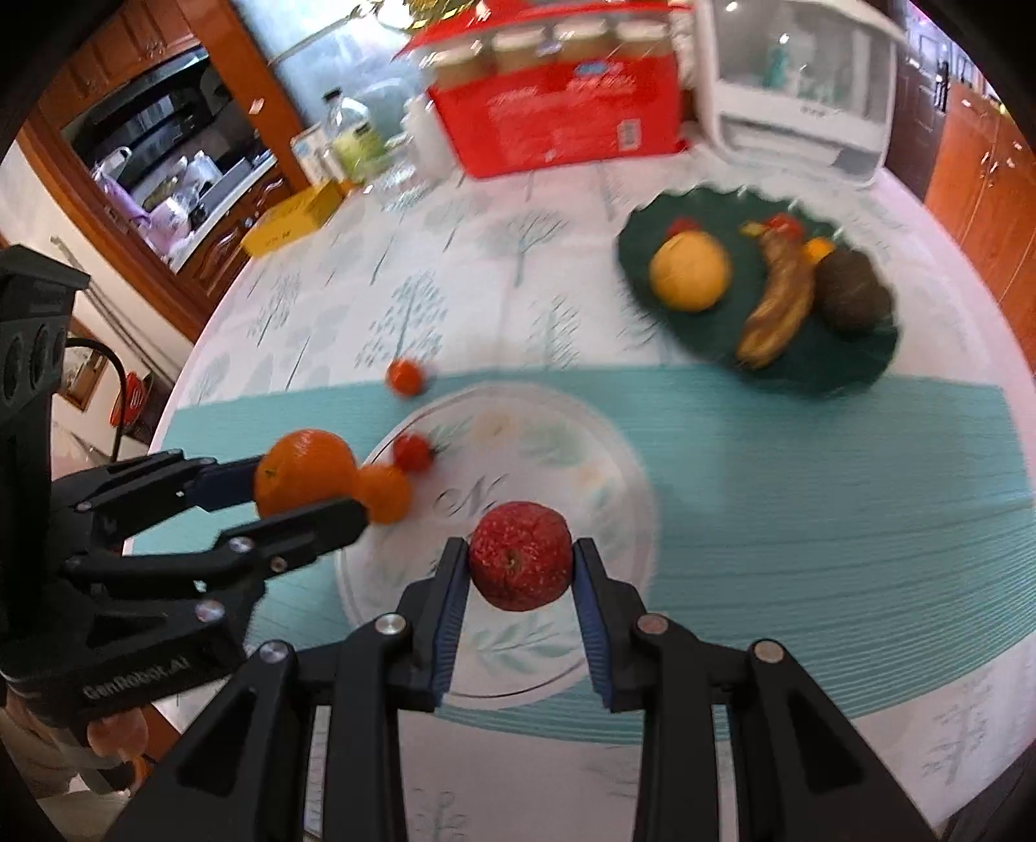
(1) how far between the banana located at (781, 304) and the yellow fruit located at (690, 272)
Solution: ~6.4 cm.
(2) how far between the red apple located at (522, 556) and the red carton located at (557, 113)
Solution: ~46.2 cm.
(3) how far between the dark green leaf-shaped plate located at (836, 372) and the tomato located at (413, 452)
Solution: ~27.7 cm.
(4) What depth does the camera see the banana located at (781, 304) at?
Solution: ~20.1 cm.
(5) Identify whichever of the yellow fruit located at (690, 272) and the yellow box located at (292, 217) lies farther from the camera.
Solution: The yellow box.
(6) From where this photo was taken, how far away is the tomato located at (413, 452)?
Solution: ~23.9 cm.
